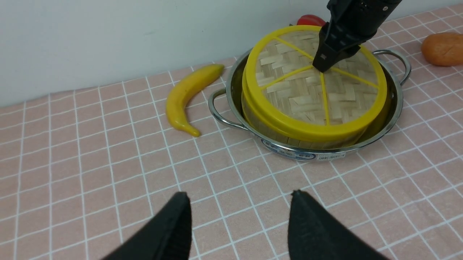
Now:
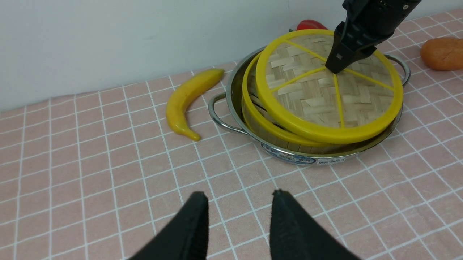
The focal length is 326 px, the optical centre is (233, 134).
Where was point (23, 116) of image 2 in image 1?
[23, 112]
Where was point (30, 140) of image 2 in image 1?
[30, 136]
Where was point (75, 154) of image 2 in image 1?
[74, 150]
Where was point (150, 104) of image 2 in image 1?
[149, 100]
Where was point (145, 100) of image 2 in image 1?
[145, 96]
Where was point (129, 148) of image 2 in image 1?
[129, 144]
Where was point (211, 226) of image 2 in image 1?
[209, 222]
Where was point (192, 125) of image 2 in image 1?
[192, 121]
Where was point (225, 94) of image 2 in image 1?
[224, 90]
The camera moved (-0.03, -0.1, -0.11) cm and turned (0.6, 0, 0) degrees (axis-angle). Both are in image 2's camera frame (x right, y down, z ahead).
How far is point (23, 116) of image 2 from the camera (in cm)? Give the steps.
In image 1: (23, 112)
Lens distortion: small
With the camera's turn undone = (23, 112) rotated by (-0.6, 0, 0) degrees = (23, 115)
Disparity in y = 115 - 116 = -1 px, too small to triangulate
Depth by eye: about 62.0 cm
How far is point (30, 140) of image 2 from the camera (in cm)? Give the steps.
In image 1: (30, 136)
Lens distortion: small
With the camera's turn undone = (30, 136) rotated by (-0.6, 0, 0) degrees = (30, 139)
Disparity in y = 139 - 140 = -1 px, too small to triangulate
Depth by eye: about 58.1 cm
